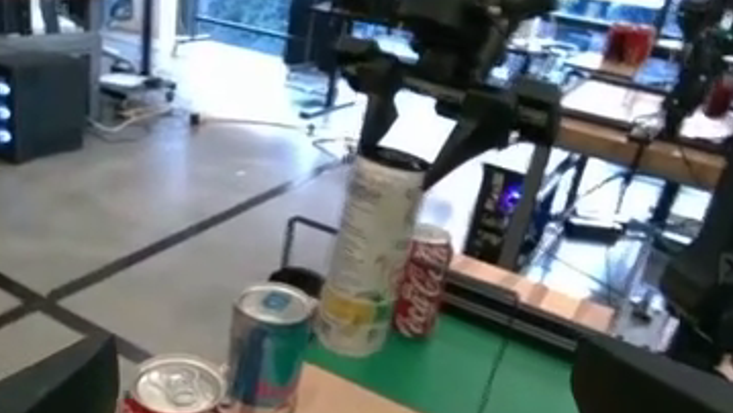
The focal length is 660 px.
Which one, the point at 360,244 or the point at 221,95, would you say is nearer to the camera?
the point at 360,244

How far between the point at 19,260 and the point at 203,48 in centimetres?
294.8

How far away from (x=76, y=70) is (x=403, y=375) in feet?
11.042

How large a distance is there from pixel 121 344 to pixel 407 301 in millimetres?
1551

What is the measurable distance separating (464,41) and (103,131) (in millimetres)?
4157

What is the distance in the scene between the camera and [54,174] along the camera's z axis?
338.8 cm

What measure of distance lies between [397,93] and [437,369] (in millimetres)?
319

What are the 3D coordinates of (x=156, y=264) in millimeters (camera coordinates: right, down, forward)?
(-860, 237, 2606)

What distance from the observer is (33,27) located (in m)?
3.642

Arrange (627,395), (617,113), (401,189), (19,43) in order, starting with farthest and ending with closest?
(19,43)
(617,113)
(401,189)
(627,395)

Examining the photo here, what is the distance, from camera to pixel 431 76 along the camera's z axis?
53.2 cm

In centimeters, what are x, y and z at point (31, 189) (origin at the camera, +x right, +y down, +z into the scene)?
(-168.2, -9.1, 314.9)

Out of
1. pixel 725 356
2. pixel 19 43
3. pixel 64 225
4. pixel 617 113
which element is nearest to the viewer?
pixel 725 356

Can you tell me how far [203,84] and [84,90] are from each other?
1.349 m

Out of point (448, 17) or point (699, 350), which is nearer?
point (448, 17)

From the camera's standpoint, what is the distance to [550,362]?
30.91 inches

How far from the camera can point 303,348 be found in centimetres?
44.9

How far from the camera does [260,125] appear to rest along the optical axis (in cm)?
455.8

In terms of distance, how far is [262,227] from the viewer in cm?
316.2

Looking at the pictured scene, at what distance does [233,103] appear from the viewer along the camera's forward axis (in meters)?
4.772

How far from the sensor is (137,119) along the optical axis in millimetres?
4386

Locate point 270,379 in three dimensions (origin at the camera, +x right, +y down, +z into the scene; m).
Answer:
(-0.067, 0.119, 0.446)

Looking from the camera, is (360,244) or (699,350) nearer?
(360,244)
